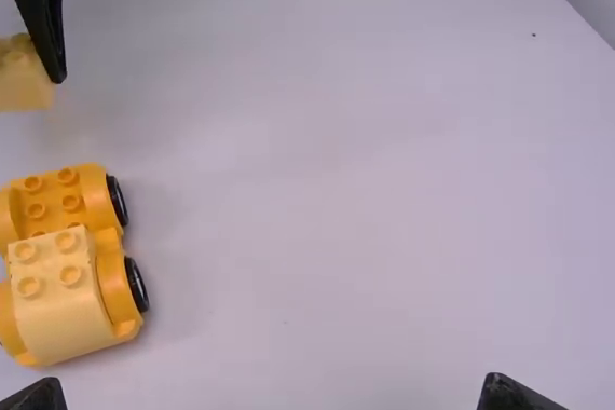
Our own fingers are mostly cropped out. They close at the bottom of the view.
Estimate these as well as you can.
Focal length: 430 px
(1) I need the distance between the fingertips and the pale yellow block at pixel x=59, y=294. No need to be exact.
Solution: 11 centimeters
